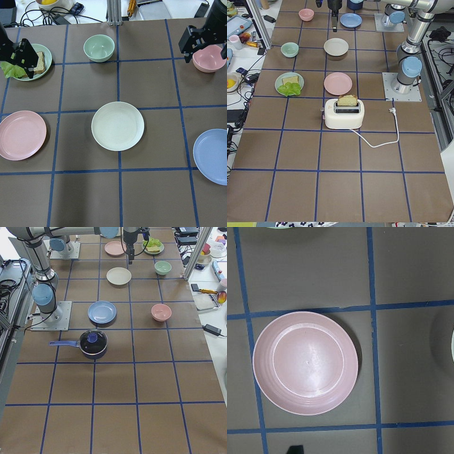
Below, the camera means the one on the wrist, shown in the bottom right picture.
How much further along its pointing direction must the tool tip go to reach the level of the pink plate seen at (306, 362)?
Approx. 36.4 centimeters

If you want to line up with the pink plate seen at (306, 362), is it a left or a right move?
Left

